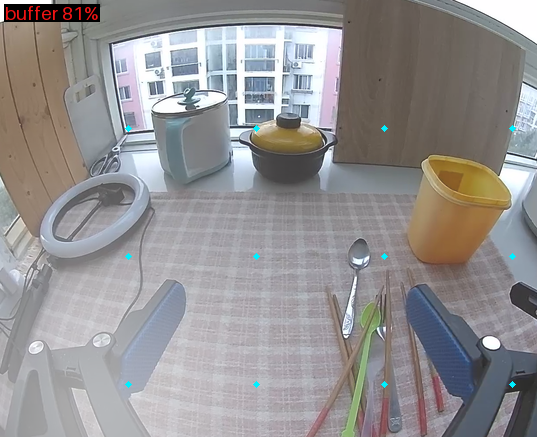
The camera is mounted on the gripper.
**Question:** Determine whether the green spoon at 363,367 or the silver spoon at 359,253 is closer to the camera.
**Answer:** The green spoon

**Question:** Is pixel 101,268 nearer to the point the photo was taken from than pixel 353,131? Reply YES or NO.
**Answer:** YES

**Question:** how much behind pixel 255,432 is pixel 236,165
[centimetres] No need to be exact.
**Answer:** Roughly 39 cm

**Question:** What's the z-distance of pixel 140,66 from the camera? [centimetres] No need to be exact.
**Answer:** Roughly 59 cm

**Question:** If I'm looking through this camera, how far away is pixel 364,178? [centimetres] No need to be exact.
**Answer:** Roughly 56 cm

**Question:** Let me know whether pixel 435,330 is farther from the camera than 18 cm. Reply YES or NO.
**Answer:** NO

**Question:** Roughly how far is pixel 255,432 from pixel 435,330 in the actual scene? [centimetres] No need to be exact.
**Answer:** Roughly 23 cm

